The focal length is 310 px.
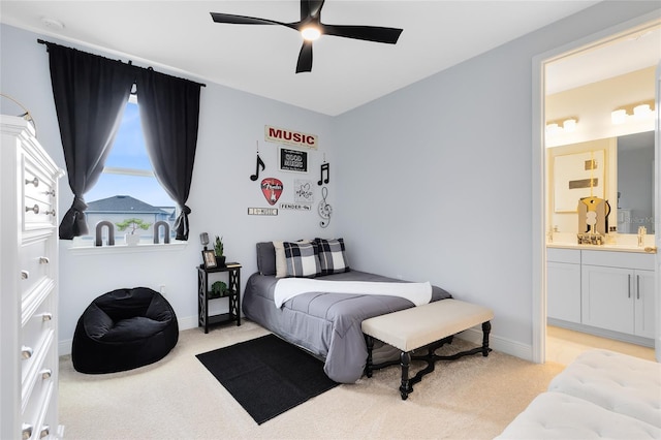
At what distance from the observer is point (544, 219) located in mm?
2629

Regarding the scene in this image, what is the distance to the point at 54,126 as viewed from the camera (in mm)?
2752

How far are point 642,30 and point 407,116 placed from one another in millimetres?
1988

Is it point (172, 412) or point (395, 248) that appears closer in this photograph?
point (172, 412)

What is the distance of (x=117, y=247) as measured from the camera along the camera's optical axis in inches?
119

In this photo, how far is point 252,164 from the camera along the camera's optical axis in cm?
394

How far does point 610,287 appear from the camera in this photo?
3086 millimetres

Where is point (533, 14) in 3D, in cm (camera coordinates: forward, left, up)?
(246, -158, 160)

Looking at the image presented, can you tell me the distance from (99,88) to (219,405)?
2.91 meters

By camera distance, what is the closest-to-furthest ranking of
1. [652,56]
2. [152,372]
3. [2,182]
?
[2,182] < [152,372] < [652,56]

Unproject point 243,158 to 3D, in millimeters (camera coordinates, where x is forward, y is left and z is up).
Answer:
(3875, 1074, 756)

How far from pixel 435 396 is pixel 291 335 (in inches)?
53.0

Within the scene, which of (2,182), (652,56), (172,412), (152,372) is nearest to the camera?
(2,182)

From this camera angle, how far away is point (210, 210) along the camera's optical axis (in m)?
3.62

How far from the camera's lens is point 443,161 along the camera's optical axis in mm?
3344

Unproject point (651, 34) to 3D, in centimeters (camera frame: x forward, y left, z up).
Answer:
(265, -270, 156)

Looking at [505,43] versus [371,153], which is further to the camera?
[371,153]

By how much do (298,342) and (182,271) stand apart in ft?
5.06

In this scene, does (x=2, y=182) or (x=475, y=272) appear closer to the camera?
(x=2, y=182)

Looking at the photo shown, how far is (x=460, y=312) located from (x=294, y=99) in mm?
3208

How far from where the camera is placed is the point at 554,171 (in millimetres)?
3912

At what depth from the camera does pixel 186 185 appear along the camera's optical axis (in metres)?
3.38

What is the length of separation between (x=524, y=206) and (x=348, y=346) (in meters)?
1.92
